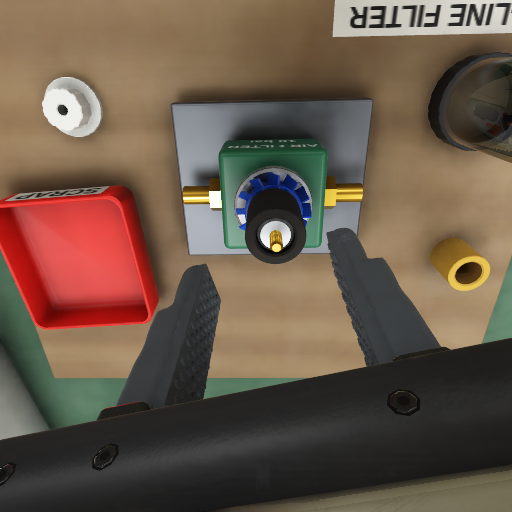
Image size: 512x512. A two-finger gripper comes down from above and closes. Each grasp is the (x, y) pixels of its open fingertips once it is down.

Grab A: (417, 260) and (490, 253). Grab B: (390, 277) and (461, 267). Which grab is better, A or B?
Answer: A

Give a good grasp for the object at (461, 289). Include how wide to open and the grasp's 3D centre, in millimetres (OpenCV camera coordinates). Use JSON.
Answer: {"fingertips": [[426, 279], [481, 235]], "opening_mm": 52, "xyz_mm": [158, 2, 288]}

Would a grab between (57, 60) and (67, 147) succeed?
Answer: Yes

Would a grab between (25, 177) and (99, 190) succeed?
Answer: No

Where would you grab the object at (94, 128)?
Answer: [[37, 110], [107, 105]]

